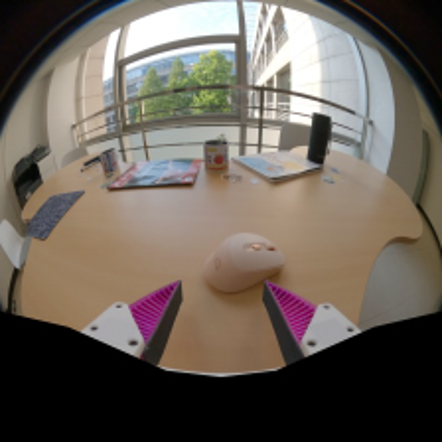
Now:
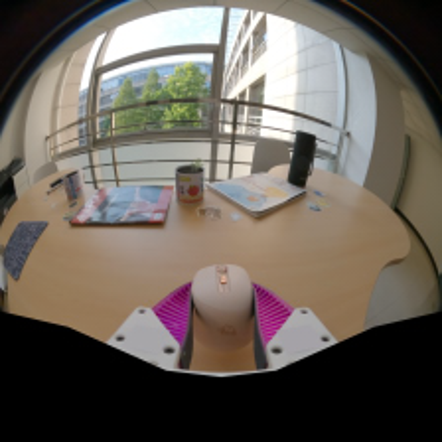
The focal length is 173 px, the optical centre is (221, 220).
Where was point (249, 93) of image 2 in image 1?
[277, 80]
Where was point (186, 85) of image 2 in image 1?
[213, 73]
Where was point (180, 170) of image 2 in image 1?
[207, 143]
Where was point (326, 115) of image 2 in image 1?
[350, 103]
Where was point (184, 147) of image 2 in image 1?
[214, 130]
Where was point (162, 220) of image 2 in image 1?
[192, 181]
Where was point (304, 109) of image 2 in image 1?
[330, 97]
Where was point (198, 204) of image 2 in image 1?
[223, 171]
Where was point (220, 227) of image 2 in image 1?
[240, 188]
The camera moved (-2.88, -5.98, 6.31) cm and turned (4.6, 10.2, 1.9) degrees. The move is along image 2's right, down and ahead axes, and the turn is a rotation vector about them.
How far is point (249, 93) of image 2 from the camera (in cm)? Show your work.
Match in image 1: (277, 80)
Lens distortion: too large to triangulate
Depth ~ 144.7 cm
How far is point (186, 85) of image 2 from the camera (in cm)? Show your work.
Match in image 1: (213, 73)
Lens distortion: too large to triangulate
Depth ~ 132.3 cm
